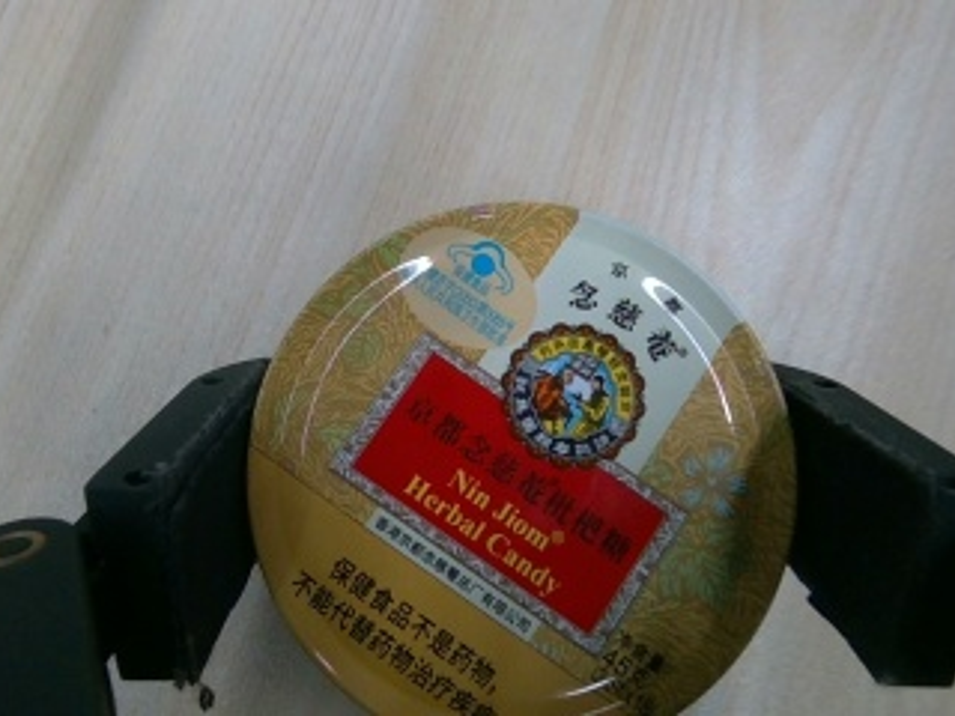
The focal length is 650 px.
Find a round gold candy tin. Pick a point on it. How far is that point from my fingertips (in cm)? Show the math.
Where the fingertips would meet: pixel (506, 401), depth ≈ 11.4 cm
Round gold candy tin: pixel (523, 451), depth ≈ 7.8 cm
Forward = object depth - fingertip depth = 7.8 - 11.4 = -3.6 cm
Right of the fingertips ≈ -0.1 cm
Down from the fingertips ≈ 0.4 cm
Distance = √(forward² + right² + down²) = √((-3.6)² + (-0.1)² + 0.4²) = 3.6 cm
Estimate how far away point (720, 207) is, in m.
0.116
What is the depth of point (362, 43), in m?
0.117
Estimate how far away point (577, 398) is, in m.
0.078
